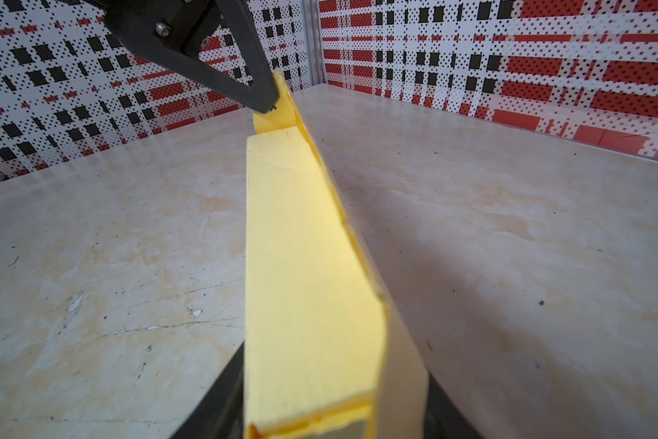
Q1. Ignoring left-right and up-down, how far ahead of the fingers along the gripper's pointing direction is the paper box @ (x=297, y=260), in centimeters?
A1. 0.9cm more.

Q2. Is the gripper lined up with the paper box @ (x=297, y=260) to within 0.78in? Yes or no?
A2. No

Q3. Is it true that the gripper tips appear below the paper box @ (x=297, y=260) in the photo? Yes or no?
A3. Yes.

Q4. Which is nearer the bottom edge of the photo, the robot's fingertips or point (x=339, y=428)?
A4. Point (x=339, y=428) is closer to the bottom edge than the robot's fingertips.

